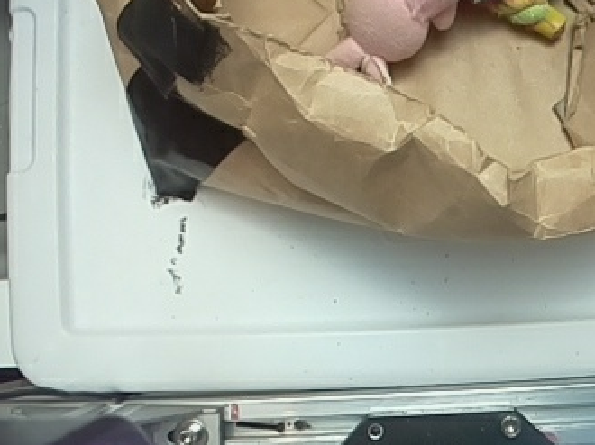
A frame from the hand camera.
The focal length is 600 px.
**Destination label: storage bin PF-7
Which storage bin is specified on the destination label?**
Bin PF-7

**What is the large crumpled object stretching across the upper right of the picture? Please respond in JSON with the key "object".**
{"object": "brown paper bag"}

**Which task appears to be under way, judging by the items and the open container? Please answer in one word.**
Packing

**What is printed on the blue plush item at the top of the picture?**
The plush item at the top is pink rather than blue, and no print is visible on it.

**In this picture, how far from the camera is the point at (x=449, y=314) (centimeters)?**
Approx. 27.0 cm.

